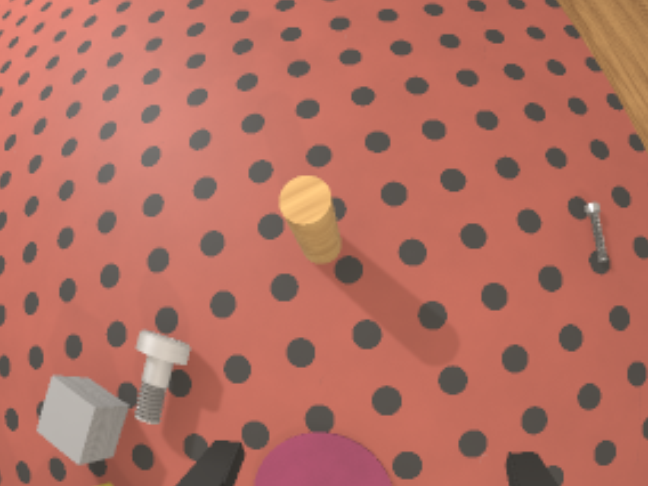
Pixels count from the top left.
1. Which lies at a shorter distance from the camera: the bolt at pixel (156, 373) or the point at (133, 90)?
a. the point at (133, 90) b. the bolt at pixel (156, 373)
b
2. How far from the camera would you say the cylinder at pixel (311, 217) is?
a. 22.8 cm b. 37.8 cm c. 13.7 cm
a
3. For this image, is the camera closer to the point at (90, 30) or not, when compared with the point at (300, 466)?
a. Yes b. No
b
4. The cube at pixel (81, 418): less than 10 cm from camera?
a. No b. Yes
a
